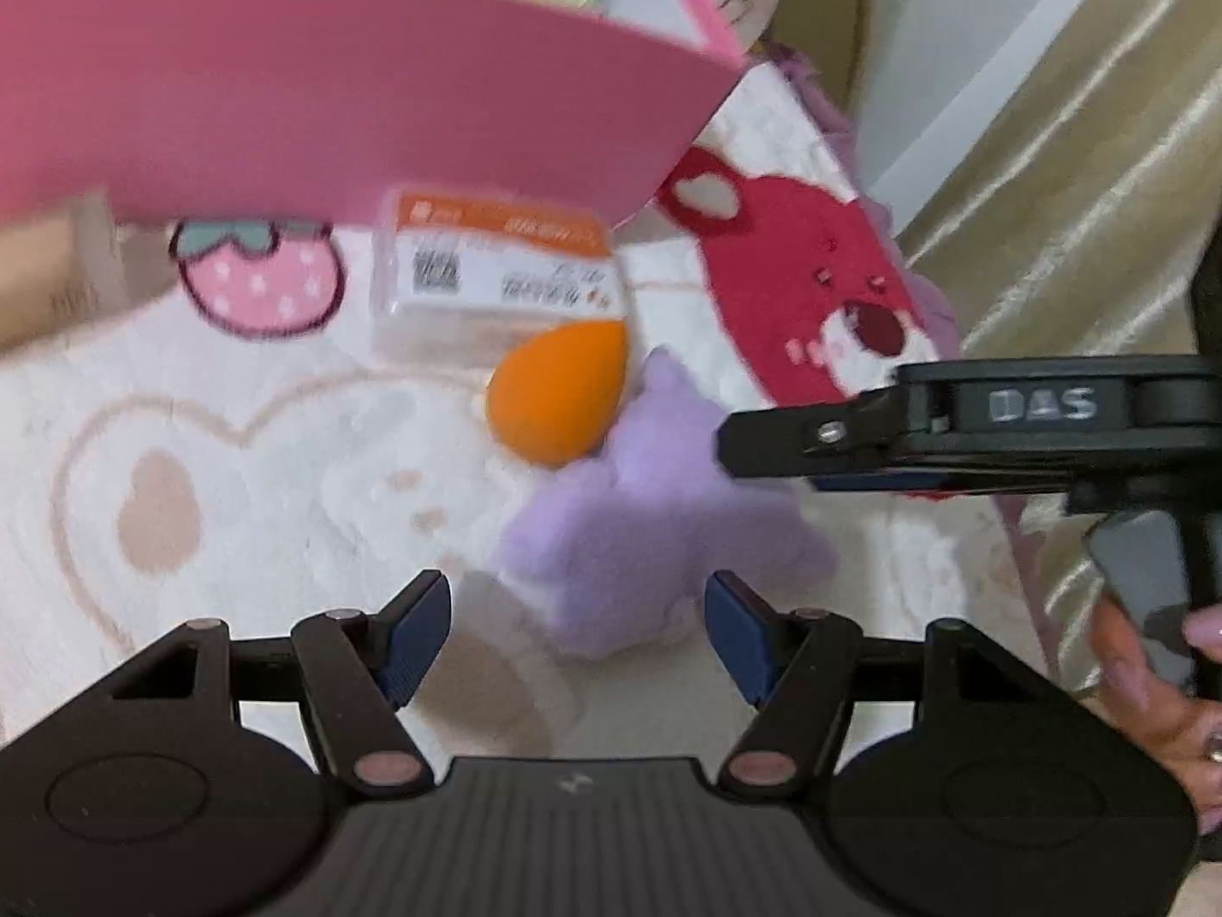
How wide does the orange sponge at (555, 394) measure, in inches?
1.8 in

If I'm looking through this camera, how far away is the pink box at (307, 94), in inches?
6.3 in

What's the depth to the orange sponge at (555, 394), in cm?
19.9 cm

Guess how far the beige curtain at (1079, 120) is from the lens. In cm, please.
42.6 cm

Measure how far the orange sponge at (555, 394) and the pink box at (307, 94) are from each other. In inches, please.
4.9 in

